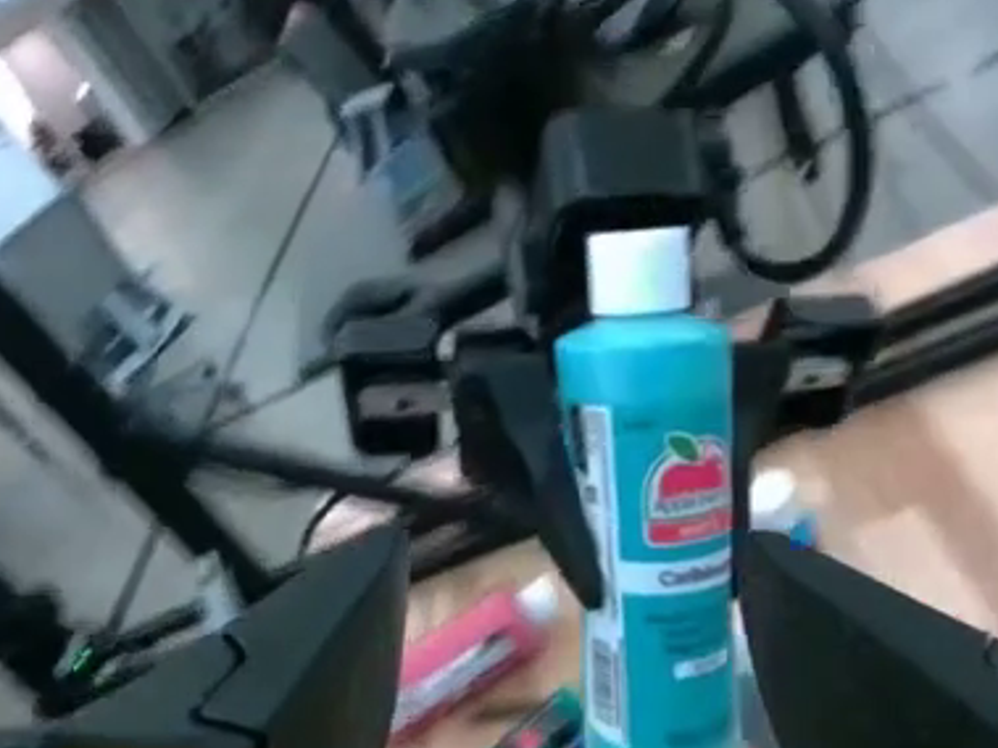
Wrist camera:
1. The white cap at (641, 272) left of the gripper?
No.
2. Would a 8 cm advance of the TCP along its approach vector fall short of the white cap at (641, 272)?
Yes.
